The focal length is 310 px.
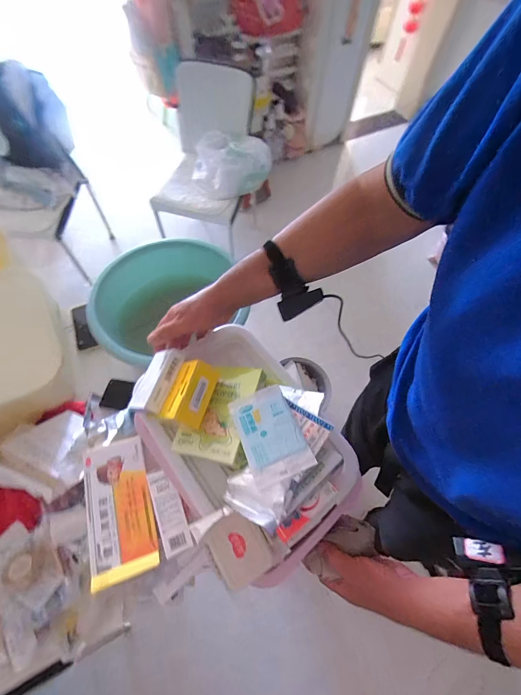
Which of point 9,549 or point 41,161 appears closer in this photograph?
point 9,549

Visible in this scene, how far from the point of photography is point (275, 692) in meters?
1.30

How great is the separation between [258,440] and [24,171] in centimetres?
189.2

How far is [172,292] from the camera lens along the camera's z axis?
0.83 meters

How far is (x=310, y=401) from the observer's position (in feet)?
1.46

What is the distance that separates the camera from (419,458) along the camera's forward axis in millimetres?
437

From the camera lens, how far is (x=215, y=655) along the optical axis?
49.14 inches

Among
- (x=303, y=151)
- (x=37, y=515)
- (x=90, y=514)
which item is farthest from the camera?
(x=303, y=151)

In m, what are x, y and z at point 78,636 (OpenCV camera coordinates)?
(-0.285, 0.453, 0.484)

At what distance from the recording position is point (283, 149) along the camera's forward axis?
2.20 metres

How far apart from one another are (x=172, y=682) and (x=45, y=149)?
2477 mm

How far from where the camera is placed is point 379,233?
40.5 centimetres

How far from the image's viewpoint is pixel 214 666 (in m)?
1.22

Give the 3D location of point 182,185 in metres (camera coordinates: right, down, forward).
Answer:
(-0.404, -0.838, 1.598)

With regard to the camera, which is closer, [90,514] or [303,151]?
[90,514]

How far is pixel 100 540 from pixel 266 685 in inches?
55.77

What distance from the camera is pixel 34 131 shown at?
154.8 centimetres

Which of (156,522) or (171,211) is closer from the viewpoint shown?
(156,522)

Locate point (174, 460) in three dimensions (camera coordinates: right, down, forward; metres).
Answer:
(-0.129, 0.169, 0.462)

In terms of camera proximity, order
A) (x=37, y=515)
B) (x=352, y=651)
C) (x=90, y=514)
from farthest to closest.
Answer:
1. (x=352, y=651)
2. (x=37, y=515)
3. (x=90, y=514)

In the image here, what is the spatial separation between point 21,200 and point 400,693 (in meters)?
2.88

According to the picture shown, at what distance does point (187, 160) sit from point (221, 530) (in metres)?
1.88

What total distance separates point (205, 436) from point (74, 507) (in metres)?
0.31
